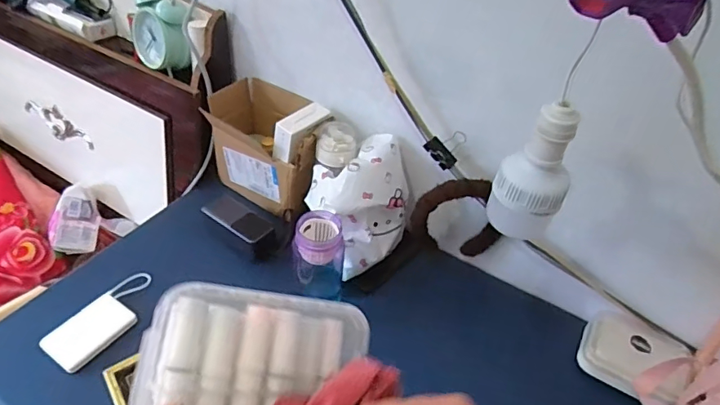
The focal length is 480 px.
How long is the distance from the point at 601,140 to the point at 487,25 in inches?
8.79

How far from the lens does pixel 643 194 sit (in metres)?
0.648

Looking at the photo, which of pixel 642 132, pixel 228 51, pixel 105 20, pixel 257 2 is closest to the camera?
pixel 642 132

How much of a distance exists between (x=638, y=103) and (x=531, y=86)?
0.429ft

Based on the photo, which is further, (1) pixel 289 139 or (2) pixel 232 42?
(2) pixel 232 42

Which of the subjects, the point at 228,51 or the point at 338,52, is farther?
the point at 228,51

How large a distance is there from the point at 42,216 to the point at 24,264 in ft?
0.680

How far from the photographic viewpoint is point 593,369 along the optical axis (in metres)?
0.708

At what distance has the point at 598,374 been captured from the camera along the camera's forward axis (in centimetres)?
70.4

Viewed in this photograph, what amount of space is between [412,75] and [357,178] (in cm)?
18.5

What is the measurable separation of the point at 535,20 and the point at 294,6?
1.281ft

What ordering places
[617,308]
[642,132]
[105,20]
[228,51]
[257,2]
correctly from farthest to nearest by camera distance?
[105,20] > [228,51] > [257,2] > [617,308] > [642,132]

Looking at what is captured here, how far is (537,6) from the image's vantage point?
612 millimetres

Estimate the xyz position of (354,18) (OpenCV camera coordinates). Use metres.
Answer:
(-0.008, -0.265, 0.690)

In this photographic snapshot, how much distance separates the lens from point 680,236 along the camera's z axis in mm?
658

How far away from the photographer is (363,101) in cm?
82.1

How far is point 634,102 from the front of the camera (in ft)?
1.978

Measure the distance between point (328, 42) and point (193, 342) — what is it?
692 mm

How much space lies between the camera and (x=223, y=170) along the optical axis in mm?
957

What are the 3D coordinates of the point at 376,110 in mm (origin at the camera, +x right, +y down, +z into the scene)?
(28, -154, 806)

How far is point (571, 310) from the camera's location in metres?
0.794

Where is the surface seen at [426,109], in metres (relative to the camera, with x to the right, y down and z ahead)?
(0.105, -0.146, 0.756)

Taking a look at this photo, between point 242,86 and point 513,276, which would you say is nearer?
point 513,276
